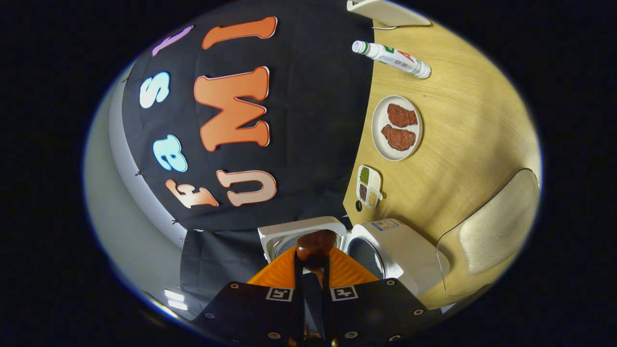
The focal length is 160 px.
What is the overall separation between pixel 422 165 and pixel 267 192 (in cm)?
72.7

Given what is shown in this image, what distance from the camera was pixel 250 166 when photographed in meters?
0.687

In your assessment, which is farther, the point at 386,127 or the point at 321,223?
the point at 386,127

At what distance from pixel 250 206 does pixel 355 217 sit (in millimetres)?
617

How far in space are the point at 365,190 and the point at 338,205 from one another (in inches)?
14.91

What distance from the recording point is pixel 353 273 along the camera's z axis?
3.32 inches

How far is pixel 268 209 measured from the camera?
2.956ft

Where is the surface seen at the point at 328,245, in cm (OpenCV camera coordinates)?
(1.4, 5.9, 10.8)

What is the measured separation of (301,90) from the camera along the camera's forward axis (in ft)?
1.711

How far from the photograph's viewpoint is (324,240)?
111 millimetres

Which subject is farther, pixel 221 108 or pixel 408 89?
pixel 221 108

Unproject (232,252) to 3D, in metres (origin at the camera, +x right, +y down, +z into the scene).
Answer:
(-0.598, 0.658, 0.943)

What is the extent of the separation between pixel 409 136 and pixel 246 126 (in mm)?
592

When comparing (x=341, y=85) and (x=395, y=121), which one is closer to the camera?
(x=395, y=121)

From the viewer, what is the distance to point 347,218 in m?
1.169

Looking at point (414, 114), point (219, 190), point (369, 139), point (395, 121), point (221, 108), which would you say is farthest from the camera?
point (219, 190)

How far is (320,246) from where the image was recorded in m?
0.106

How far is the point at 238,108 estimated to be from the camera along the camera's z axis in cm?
50.8

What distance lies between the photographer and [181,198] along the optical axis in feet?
2.354

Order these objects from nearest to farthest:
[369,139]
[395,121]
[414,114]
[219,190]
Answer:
1. [414,114]
2. [395,121]
3. [369,139]
4. [219,190]

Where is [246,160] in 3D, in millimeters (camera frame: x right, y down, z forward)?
(-293, -89, 661)

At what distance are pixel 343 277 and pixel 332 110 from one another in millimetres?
661

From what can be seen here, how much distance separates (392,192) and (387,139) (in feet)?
0.687
